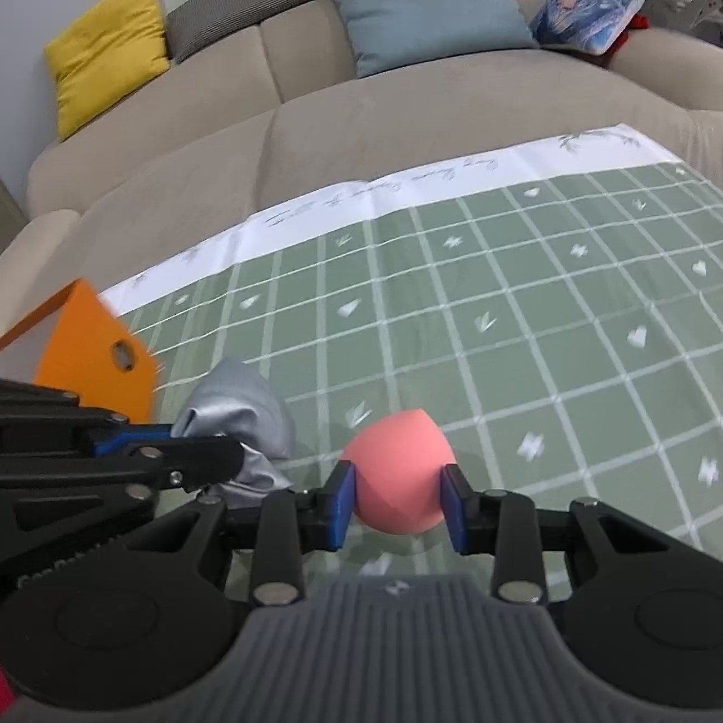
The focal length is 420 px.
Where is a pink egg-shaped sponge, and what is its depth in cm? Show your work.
Location: (398, 455)
Opposite edges: (387, 416), (417, 532)
Apparent span = √((417 - 387)² + (532 - 416)²) = 120 px
Real span ≈ 4.6 cm
Depth = focal length · real span / apparent span = 420 · 4.6 / 120 = 16.1 cm
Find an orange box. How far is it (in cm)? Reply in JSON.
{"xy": [70, 345], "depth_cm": 21.6}
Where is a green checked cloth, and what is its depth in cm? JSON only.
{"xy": [595, 325], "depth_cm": 24.3}
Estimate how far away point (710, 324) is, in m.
0.220
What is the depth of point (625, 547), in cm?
7.8
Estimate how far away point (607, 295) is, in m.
0.255
